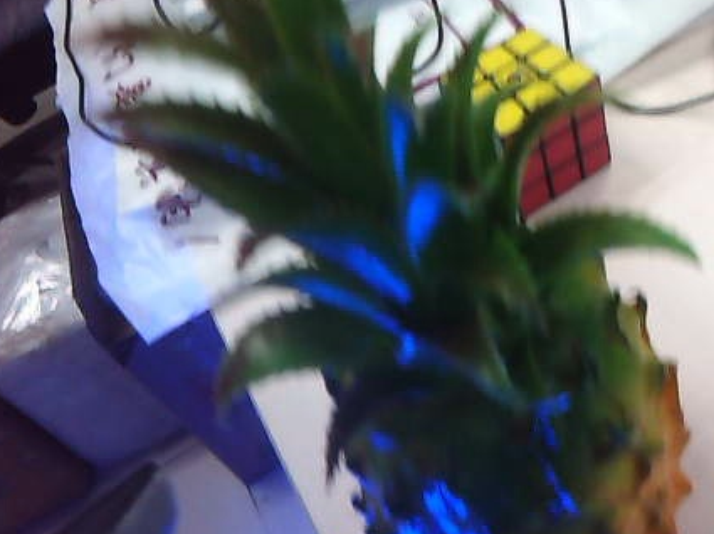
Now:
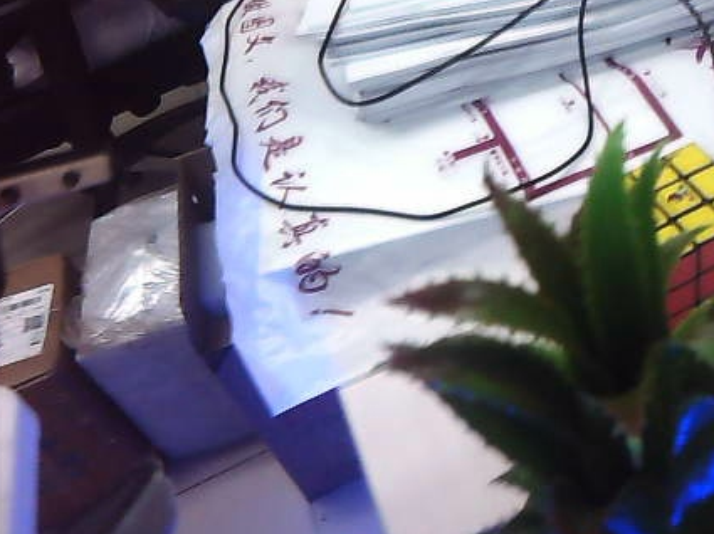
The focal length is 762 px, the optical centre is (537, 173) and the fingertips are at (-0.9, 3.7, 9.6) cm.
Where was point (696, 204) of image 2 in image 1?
[533, 80]
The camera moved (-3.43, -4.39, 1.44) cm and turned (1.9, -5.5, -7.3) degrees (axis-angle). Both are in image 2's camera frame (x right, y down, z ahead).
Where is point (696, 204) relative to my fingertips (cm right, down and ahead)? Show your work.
Same point in image 1: (533, 80)
Lens distortion: small
Without the rotation = (533, 80) rotated by (-1.9, 5.5, 7.3) degrees = (616, 110)
Shift in y = 110 - 204 = -94 px
Pixels from centre = 110 - 173 = -63 px
Depth = (focal length · move down - pixels from centre · move ahead) / shift = (762 · (-4.39) - (-63) · 1.44) / (-94) = (-3345.18 - (-90.72)) / (-94) = -3254.46 / (-94) = 34.6 cm
Right of the camera = (x - centre x) · depth / focal length = (696 - 537) · 34.6 / 762 = 7.2 cm
Down from the camera = (y - centre y) · depth / focal length = (204 - 173) · 34.6 / 762 = 1.4 cm
Offset = (right, down, depth) - fingertips = (7.2, 1.4, 34.6) - (-0.9, 3.7, 9.6) = (8.1, -2.3, 25.0) cm
Would the fingertips close on that exact spot? no
